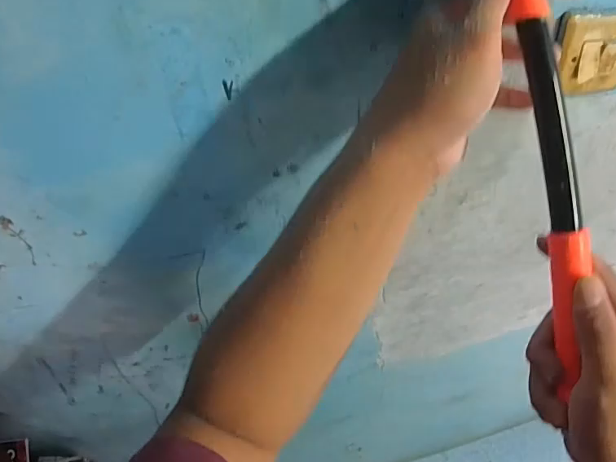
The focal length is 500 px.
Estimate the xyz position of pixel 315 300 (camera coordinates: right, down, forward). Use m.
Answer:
(0.004, 0.040, 0.286)

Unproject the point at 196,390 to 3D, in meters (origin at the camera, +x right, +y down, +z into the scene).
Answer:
(-0.076, 0.109, 0.325)

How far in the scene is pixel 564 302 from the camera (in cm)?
24.8

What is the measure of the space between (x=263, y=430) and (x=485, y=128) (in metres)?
0.301

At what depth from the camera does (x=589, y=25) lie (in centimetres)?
30.9

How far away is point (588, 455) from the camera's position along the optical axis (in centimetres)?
23.2

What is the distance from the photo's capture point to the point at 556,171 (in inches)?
9.50

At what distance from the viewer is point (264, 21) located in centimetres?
28.3

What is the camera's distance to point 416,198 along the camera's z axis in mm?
272

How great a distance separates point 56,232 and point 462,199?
365 millimetres

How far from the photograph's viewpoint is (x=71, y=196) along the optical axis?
1.171 feet

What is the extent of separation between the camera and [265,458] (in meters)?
0.328

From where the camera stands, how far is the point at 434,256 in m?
0.521

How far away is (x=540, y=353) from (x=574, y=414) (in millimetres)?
45

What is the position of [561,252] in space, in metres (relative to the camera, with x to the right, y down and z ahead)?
(0.136, 0.012, 0.246)

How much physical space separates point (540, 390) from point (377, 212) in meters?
0.146
